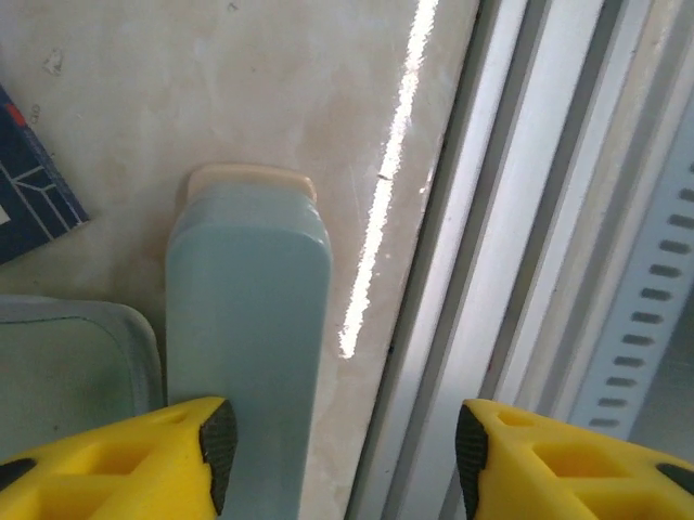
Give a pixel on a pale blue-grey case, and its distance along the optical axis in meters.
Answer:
(251, 326), 0.090 meters

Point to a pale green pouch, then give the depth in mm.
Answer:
(65, 369), 140 mm

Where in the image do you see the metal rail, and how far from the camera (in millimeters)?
(510, 272), 171 millimeters

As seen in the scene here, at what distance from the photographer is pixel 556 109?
0.16 meters

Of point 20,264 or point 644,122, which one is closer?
point 20,264

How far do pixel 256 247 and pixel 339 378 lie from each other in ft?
0.32

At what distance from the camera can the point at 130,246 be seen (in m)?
0.14

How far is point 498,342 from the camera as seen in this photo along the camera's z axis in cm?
18.1

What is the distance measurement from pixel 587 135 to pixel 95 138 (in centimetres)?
17.5

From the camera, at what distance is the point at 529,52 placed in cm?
14.9

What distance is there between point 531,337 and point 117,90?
18.1 centimetres

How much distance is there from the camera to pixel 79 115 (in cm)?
12.6

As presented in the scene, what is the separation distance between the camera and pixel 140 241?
13.9 centimetres

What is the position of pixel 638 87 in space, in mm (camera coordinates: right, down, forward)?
(116, -68, 164)

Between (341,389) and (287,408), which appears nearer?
(287,408)

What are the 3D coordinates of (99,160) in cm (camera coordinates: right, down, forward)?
(-7.4, -3.2, 13.0)

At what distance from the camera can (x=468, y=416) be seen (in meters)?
0.08

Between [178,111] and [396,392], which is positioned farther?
[396,392]

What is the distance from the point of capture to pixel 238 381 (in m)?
0.09
